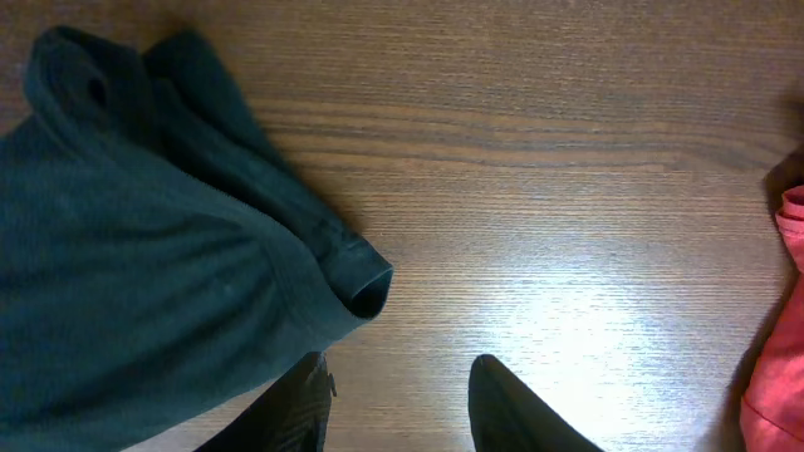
1. Is the closest approach of the TCP's axis to the wrinkled cloth located at (189, 274) within 5 centimeters?
no
2. What is the lateral distance, with direction, from the gripper tips to the red cloth located at (771, 413)?
right by 24.5 centimeters
3. wrist cam: the red cloth located at (771, 413) above or below the jaws' center line, how far
down by 15.2 centimeters
